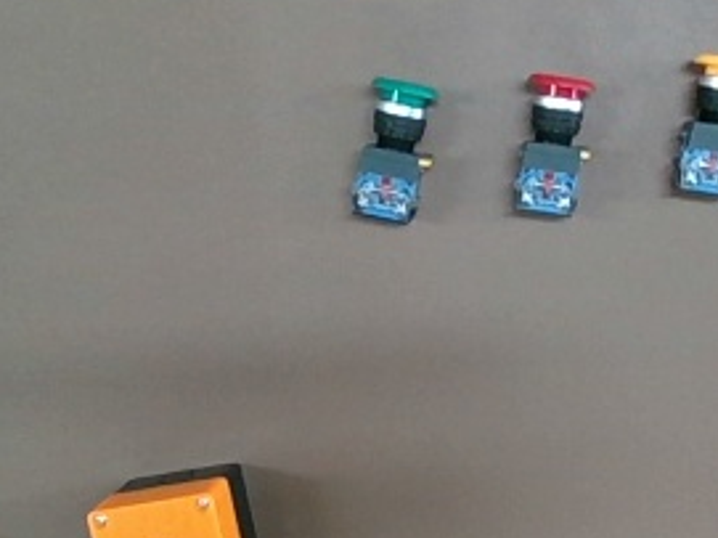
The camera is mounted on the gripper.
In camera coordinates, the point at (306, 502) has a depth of 64 cm.
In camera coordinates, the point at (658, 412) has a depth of 60 cm.
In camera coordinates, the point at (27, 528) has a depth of 67 cm.
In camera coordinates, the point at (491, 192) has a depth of 61 cm.
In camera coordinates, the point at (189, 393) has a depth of 65 cm.
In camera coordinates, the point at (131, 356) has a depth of 65 cm.
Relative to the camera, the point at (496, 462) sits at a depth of 62 cm.
